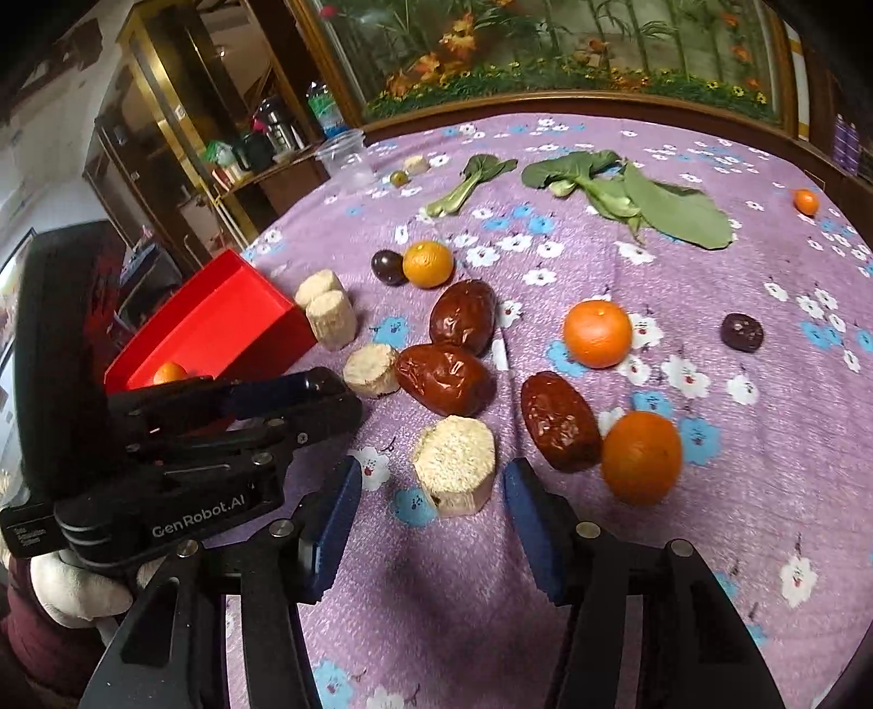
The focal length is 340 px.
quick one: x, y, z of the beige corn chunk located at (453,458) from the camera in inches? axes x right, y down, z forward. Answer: (0.3, 1.2, 4.7)
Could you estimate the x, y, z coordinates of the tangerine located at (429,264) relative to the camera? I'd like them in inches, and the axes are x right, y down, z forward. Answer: (-0.1, -2.8, 8.0)
